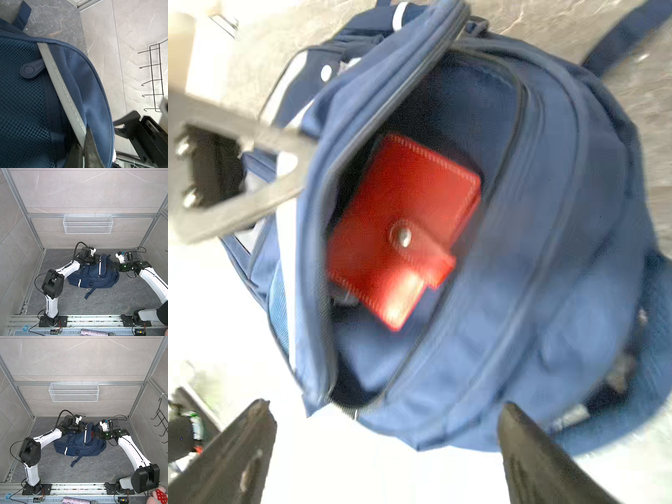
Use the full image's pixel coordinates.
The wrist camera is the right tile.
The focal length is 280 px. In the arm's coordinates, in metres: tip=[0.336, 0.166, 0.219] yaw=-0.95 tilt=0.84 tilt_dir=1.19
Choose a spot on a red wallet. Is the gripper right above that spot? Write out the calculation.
Red wallet: at (404, 227)
Going straight down, the gripper lands at: (442, 378)
Offset right in the picture ≈ -0.006 m
Offset up in the picture ≈ 0.068 m
Picture right, in the arm's axes = (cos(yaw), sin(yaw)) = (cos(-0.95), sin(-0.95)) = (0.582, -0.813)
Picture up, in the arm's axes = (-sin(yaw), cos(yaw)) = (0.813, 0.582)
Move = offset right · picture right + offset up · picture up = -0.006 · (0.582, -0.813) + 0.068 · (0.813, 0.582) = (0.052, 0.044) m
Target = tip + move = (0.336, 0.166) + (0.052, 0.044) = (0.388, 0.210) m
Length of the move = √(0.052² + 0.044²) = 0.068 m
Lined up (within 0.02 m)? 0.068 ≥ 0.02, so no
